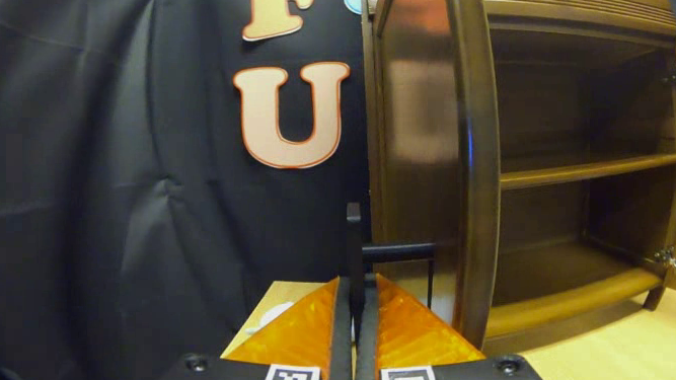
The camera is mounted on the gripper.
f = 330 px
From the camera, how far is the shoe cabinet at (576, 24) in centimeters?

roughly 30.4 cm

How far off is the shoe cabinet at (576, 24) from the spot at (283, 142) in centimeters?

roughly 76.0 cm

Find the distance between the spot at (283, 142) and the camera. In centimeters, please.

roughly 87.9 cm

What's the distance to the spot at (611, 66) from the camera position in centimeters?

roughly 49.4 cm

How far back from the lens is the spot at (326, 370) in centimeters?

roughly 7.4 cm

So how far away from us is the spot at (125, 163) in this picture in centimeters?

roughly 74.7 cm

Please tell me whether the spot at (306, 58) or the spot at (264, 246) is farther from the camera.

the spot at (264, 246)

